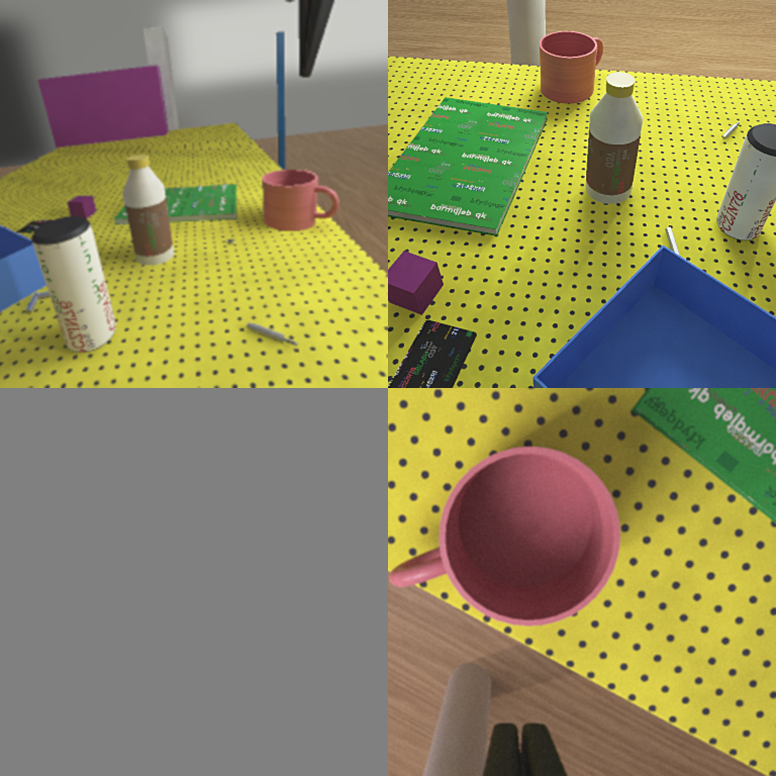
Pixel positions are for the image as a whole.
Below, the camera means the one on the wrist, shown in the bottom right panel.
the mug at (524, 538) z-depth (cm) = 34.8
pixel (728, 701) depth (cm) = 39.3
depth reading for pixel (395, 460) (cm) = 33.1
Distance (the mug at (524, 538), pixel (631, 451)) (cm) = 8.3
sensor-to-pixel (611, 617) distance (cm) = 37.1
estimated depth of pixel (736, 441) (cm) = 34.4
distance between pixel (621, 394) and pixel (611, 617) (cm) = 13.8
